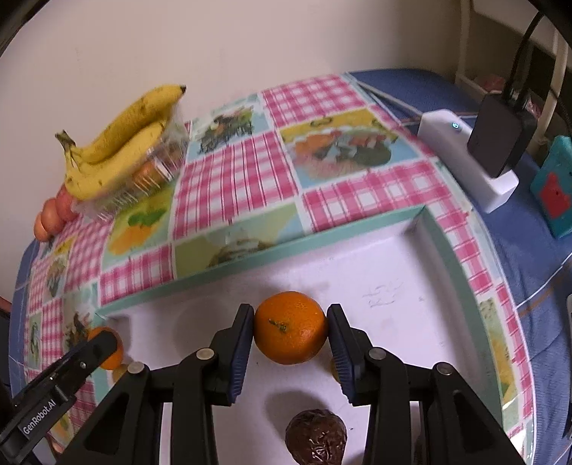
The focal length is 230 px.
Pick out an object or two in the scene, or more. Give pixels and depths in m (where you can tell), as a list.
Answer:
- white power strip (467,157): 0.150 m
- dark wrinkled fruit (318,443): 0.078 m
- teal box (558,191)

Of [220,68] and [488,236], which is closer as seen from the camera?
[488,236]

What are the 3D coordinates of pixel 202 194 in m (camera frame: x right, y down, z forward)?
(-0.082, -0.039, 0.218)

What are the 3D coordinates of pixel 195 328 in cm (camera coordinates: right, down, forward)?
(-6.8, 7.0, 15.4)

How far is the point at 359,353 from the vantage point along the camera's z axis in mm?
71

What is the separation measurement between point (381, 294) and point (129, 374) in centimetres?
14.1

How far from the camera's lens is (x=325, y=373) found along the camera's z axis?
120 mm

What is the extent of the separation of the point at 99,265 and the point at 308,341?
269 millimetres

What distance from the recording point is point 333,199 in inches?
6.93

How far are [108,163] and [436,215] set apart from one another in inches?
13.57

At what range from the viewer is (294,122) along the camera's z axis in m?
0.259

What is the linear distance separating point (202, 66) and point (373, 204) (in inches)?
12.40

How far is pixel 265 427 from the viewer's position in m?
0.109

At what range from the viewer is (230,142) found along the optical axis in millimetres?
268

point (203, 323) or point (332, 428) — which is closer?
point (332, 428)

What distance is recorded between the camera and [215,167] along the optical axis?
0.242 meters

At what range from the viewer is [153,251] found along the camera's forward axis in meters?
0.198

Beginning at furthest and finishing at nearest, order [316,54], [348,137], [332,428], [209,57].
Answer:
[316,54] > [209,57] > [348,137] > [332,428]
